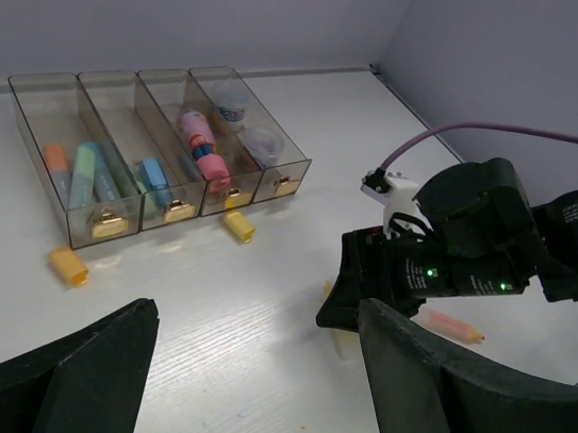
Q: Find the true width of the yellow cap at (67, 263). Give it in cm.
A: 2.5
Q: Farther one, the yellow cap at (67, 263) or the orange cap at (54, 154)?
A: orange cap
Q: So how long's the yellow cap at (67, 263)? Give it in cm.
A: 4.5
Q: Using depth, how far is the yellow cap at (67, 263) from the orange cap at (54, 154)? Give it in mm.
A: 153
